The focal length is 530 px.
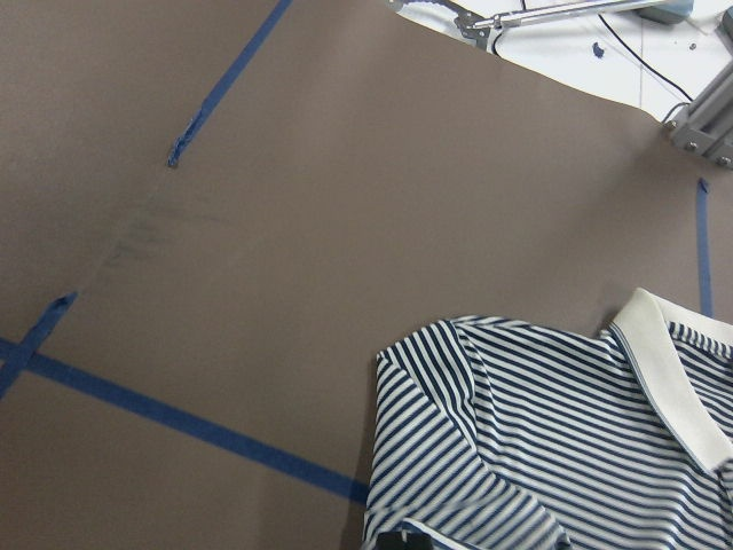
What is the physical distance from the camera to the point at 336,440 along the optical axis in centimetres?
28.8

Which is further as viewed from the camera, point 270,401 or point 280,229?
point 280,229

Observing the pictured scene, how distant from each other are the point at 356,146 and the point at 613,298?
0.713ft

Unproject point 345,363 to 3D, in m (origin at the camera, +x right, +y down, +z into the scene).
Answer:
(-0.013, 0.050, 0.311)

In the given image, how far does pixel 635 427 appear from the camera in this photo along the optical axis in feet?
1.079

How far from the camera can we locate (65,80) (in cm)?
37.0

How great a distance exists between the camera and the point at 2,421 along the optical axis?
0.258 meters

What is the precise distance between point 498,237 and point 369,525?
0.705 ft

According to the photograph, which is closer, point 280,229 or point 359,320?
point 359,320

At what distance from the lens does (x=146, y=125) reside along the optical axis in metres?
0.367

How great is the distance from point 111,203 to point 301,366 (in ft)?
0.515

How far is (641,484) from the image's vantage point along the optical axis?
12.22 inches

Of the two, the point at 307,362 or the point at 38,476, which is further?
the point at 307,362

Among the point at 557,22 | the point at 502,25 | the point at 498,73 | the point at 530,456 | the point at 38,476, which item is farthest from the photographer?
the point at 557,22

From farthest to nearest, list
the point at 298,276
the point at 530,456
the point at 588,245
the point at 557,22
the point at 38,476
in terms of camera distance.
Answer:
the point at 557,22 > the point at 588,245 > the point at 298,276 > the point at 530,456 > the point at 38,476

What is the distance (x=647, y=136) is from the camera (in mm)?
486

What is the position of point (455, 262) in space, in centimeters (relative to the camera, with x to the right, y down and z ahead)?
(6.0, -1.0, 36.3)

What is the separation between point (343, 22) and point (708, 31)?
690mm

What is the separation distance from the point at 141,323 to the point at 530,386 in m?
0.231

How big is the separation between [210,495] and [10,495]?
0.292 ft

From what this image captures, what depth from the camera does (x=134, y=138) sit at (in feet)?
1.177

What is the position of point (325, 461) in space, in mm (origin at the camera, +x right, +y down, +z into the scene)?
(-22, 97, 281)

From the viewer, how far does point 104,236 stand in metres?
0.318
